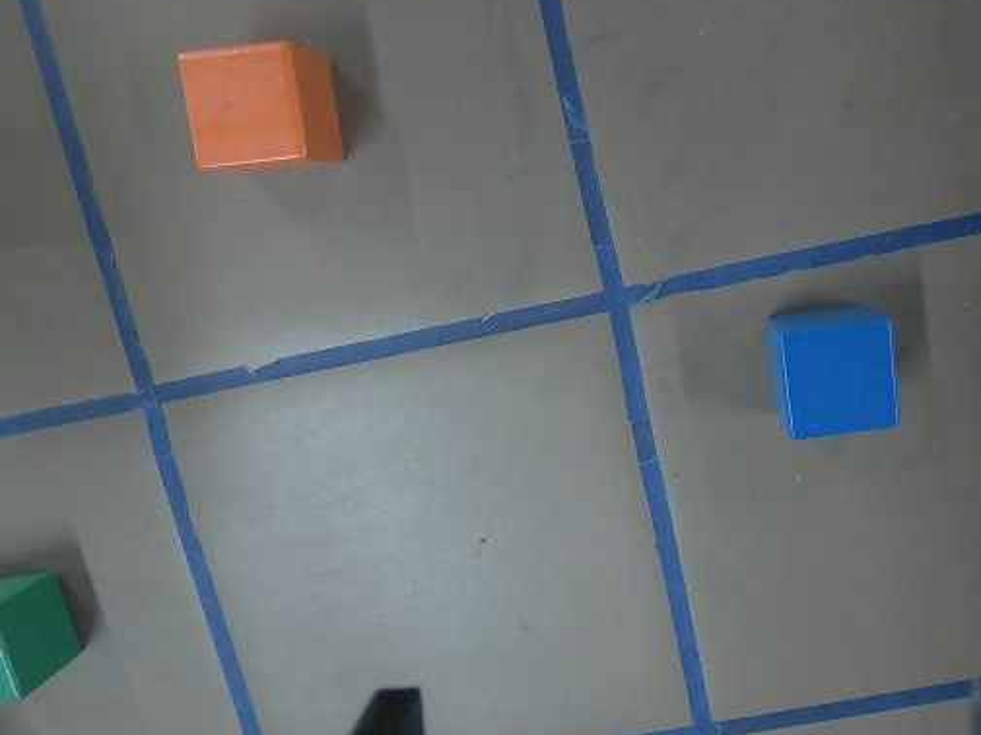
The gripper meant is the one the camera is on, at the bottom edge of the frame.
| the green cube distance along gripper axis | 11 inches |
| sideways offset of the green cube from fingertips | Left by 12 inches |
